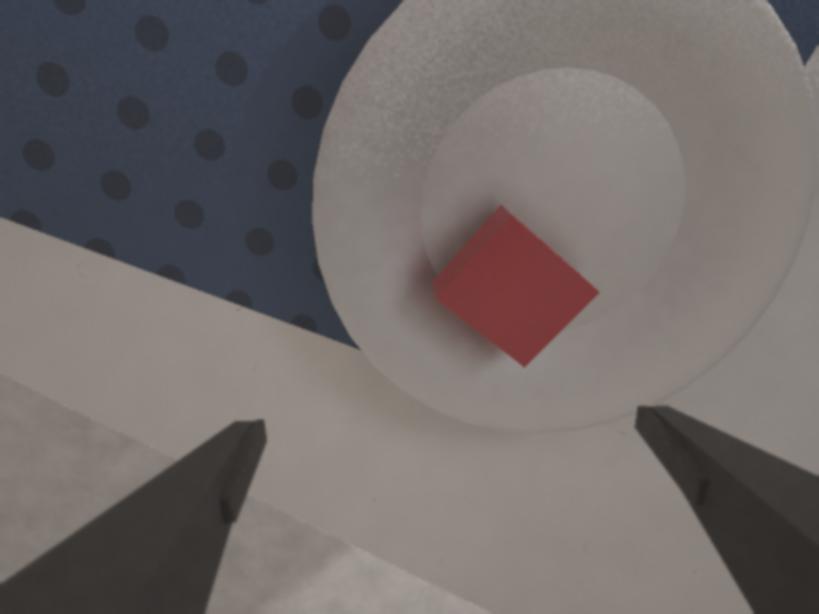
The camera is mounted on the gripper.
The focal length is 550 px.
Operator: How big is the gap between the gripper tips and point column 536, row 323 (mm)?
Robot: 95 millimetres.
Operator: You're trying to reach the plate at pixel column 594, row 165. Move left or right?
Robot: Right.
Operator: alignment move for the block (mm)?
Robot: Right by 31 millimetres, up by 3 millimetres.
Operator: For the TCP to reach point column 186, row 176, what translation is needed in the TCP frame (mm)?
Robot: Left by 92 millimetres, up by 40 millimetres, forward by 110 millimetres.
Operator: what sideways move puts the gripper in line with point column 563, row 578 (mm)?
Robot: Right by 76 millimetres.
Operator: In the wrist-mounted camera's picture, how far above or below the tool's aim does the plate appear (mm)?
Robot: Up by 44 millimetres.
